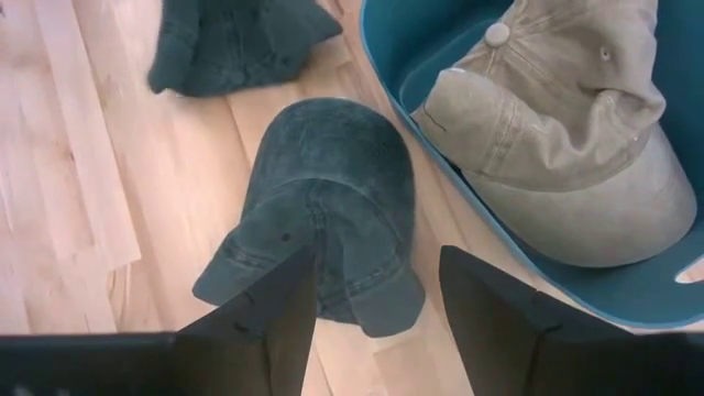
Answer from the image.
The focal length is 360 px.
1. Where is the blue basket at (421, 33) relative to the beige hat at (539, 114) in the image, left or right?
left
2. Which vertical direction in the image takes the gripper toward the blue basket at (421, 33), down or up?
up
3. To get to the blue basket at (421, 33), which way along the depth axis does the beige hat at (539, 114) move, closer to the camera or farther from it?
farther
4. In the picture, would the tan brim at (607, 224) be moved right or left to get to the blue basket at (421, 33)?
left
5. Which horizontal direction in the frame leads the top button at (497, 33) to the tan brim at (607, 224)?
right
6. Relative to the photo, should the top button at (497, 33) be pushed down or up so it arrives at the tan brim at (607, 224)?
down
